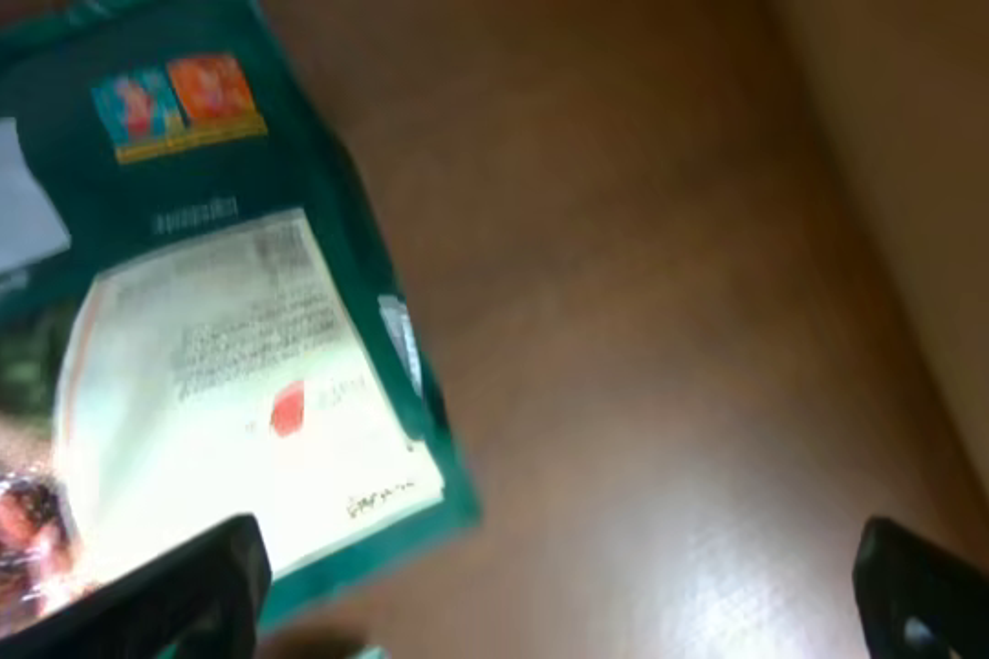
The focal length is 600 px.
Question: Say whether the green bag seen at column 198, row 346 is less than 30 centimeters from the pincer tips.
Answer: yep

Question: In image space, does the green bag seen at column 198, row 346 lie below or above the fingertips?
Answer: above

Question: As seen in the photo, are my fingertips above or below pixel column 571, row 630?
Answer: above

